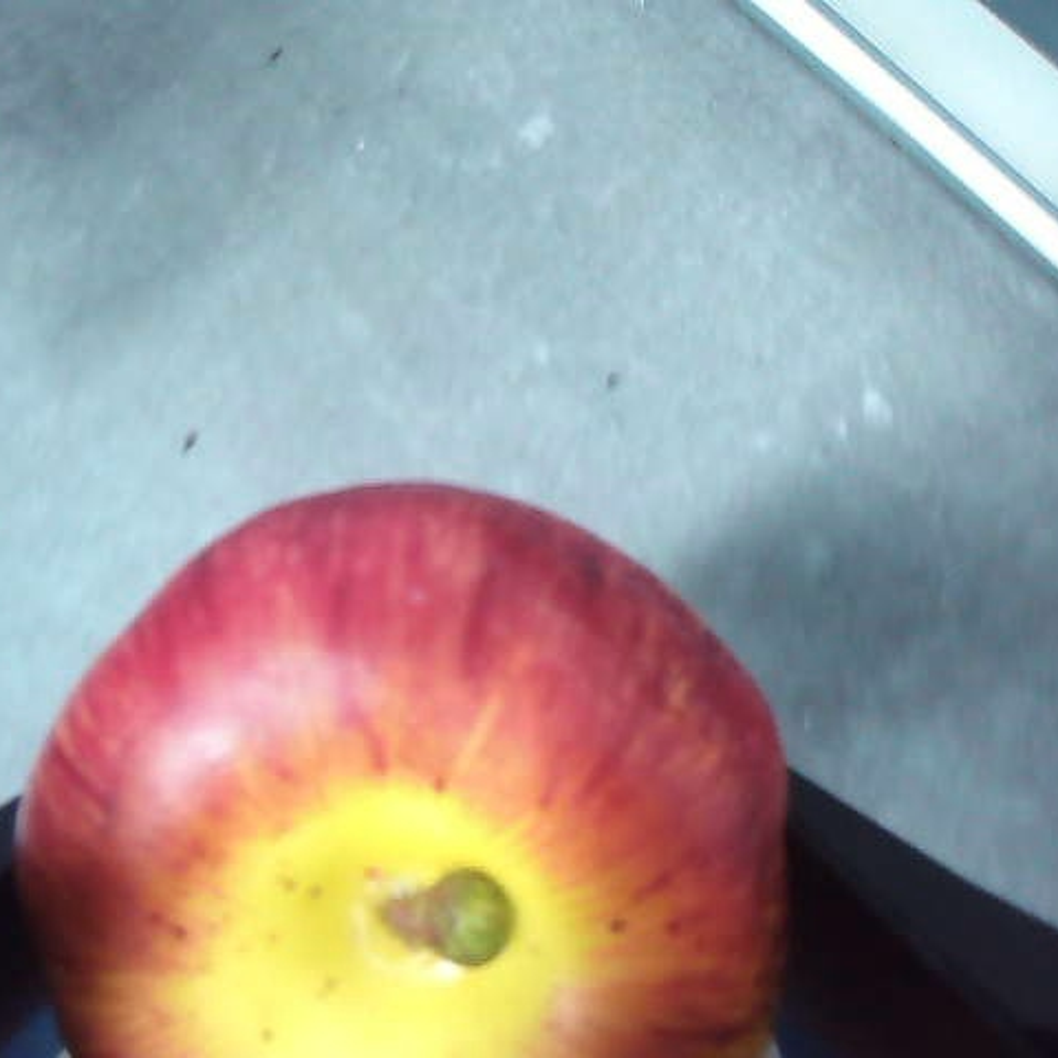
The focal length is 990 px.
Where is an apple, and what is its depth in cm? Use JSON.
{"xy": [413, 772], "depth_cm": 7.3}
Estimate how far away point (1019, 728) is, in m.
0.250
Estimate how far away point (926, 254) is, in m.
0.272
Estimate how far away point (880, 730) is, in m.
0.254
